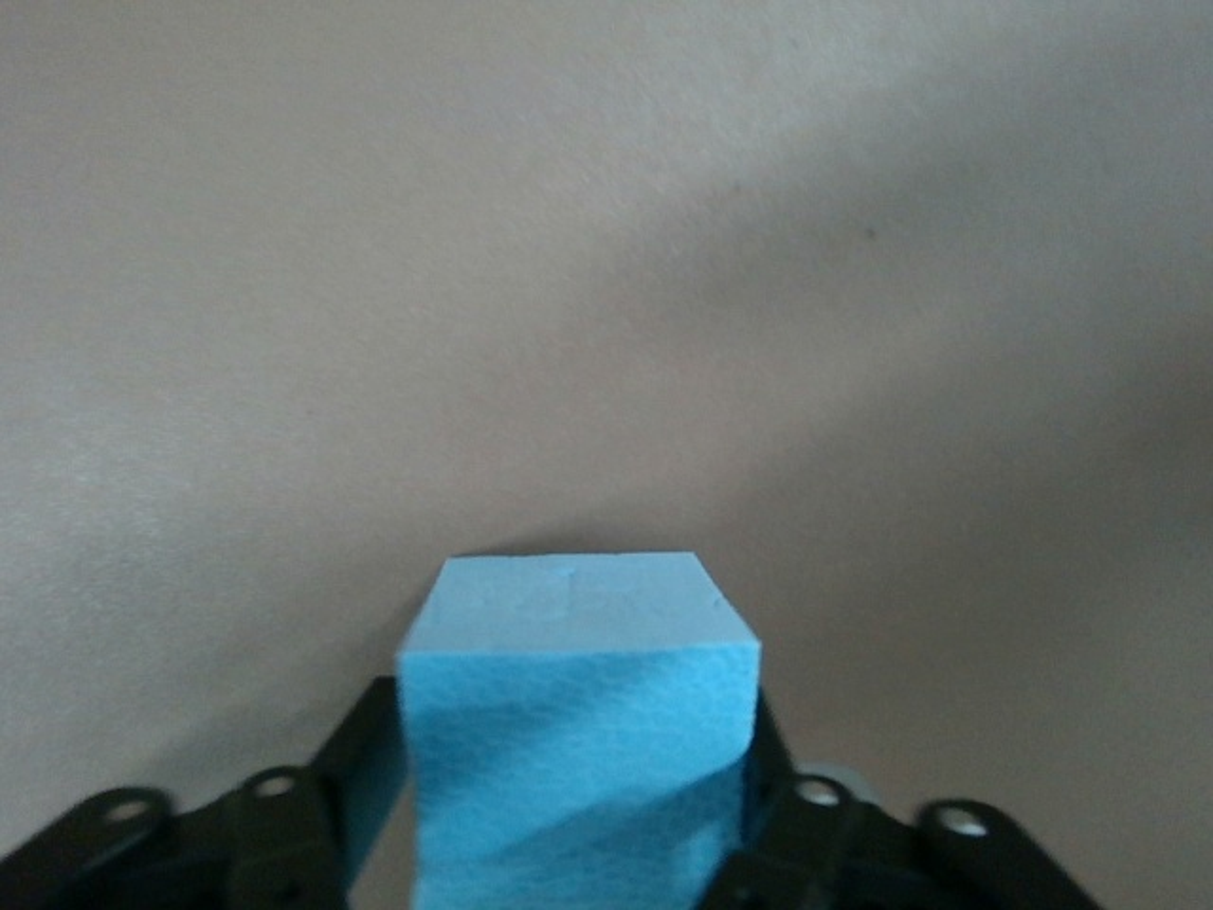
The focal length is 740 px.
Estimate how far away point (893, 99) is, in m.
0.17
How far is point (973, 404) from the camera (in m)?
0.18
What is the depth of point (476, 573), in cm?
15.7
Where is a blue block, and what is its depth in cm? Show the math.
Position in the image: (579, 691)
Edge pixels: (406, 731), (751, 731)
Size in pixels = 751 - 406 = 345 px
True size: about 5.8 cm
Distance = focal length * true size / size in pixels = 740 * 5.8 / 345 = 12.4 cm
